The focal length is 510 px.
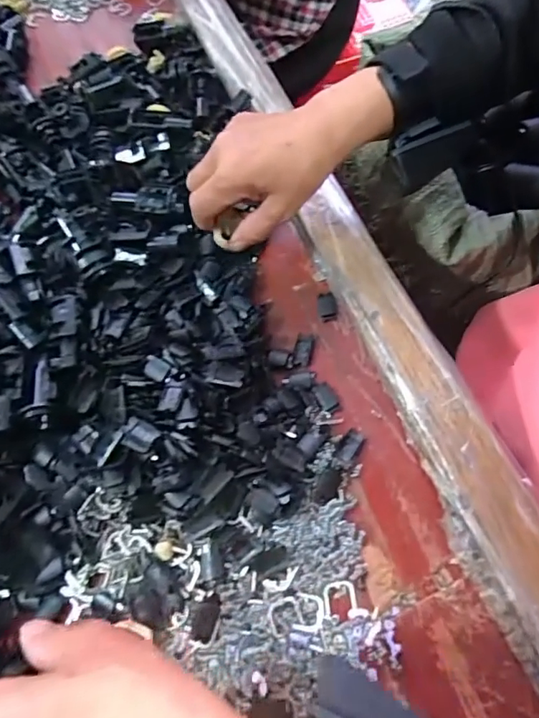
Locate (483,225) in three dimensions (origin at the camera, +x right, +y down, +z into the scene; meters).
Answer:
(0.183, -0.115, 0.403)

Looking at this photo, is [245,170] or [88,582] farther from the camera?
[88,582]

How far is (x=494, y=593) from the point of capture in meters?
0.303

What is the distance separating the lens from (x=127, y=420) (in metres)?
0.345

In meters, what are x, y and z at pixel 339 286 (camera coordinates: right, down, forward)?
(0.055, -0.057, 0.384)

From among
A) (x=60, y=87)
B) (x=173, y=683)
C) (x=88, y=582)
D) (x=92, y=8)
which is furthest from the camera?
(x=92, y=8)

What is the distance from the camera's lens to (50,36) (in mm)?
562

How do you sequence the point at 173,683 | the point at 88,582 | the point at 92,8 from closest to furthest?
1. the point at 173,683
2. the point at 88,582
3. the point at 92,8

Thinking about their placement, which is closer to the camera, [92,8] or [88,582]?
[88,582]

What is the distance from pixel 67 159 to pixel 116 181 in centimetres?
7.2

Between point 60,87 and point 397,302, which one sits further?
point 60,87

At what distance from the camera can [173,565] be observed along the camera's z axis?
0.337 meters

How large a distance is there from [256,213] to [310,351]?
0.108 m

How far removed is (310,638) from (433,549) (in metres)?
0.089

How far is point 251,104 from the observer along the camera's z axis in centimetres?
44.6

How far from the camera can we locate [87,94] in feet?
1.547

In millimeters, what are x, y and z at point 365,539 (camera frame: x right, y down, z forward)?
(63, 113, 329)

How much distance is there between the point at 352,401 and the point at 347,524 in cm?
8.0

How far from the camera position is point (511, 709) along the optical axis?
288mm

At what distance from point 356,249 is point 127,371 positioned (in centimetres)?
18.9

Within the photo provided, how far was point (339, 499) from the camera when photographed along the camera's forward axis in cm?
33.5

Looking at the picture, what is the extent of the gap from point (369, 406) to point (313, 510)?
7.8cm

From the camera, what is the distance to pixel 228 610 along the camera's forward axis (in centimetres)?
32.8
